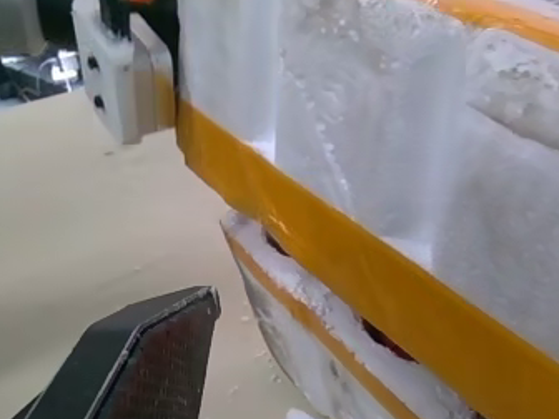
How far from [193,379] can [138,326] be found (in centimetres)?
1.7

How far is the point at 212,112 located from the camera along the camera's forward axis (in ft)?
0.89

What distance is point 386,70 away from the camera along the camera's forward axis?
0.18 meters

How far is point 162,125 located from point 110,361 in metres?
0.23

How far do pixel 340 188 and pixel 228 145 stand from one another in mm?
71

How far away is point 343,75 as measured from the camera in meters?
0.20

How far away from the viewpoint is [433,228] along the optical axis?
0.584ft

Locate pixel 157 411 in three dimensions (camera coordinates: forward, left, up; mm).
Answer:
(77, 14, -24)

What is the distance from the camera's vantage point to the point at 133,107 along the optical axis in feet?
0.94

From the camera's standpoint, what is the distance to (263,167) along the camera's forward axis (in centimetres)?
25.0

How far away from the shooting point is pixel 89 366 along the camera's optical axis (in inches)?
2.81

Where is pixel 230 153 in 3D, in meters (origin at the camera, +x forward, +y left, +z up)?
(0.267, 0.019, 0.021)

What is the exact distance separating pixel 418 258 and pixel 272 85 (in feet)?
0.28

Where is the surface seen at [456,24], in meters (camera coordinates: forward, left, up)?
(0.152, -0.041, 0.043)

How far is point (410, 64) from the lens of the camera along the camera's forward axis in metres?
0.17

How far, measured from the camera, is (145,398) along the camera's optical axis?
7.4cm
